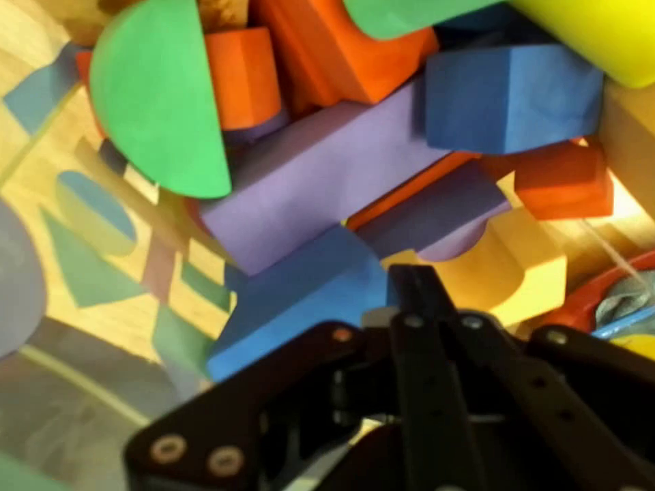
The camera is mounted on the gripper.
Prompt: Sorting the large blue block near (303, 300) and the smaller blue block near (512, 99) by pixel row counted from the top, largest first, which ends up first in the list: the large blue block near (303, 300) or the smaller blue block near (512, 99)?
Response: the large blue block

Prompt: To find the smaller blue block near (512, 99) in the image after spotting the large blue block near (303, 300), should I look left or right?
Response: right

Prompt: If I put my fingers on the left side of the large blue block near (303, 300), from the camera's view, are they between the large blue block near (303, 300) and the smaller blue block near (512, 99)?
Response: no

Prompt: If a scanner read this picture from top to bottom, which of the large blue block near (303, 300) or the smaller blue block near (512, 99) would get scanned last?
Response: the large blue block

